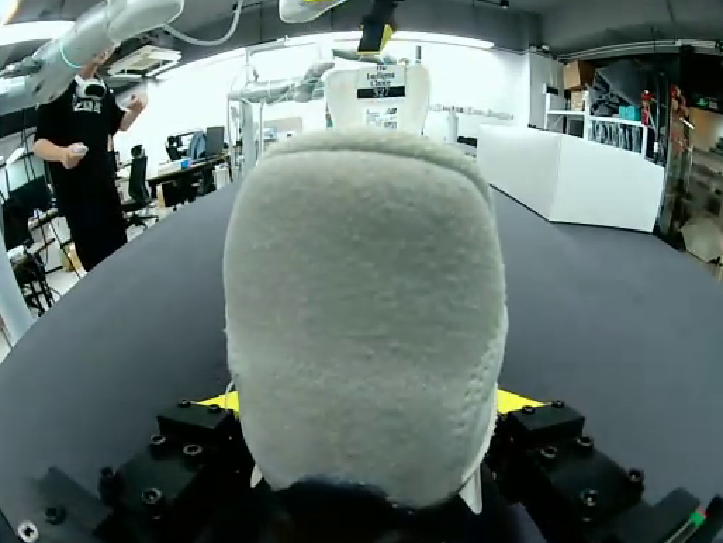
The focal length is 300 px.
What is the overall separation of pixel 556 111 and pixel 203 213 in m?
4.922

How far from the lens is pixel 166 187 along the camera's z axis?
11.439ft

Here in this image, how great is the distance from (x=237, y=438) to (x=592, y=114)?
441.3 cm

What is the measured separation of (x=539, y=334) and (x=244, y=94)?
2.001 metres

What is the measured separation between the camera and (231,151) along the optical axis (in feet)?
6.561

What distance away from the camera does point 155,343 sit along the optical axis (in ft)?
0.566

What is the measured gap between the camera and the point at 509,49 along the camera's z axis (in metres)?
3.424

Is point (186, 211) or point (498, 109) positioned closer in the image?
point (186, 211)

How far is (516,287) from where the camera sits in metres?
0.228

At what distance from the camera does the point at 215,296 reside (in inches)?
9.06

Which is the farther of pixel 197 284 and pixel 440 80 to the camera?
pixel 440 80

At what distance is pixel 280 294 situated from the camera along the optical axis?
57 mm

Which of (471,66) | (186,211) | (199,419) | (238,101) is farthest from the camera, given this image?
(471,66)

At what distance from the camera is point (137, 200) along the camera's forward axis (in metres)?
2.891

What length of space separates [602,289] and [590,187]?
0.787 feet

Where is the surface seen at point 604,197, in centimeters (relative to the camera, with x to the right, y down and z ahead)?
(40.2, -12.8, 35.8)

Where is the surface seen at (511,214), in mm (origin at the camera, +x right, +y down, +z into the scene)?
(234, -91, 416)

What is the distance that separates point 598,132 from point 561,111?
1.013 m

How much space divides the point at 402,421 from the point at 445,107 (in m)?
4.168

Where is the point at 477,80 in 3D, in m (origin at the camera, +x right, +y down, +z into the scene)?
(1.804, -3.056, 3.725)

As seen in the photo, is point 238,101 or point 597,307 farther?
point 238,101

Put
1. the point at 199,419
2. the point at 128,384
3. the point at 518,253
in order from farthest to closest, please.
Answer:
the point at 518,253 > the point at 128,384 > the point at 199,419

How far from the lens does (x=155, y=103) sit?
386.4cm
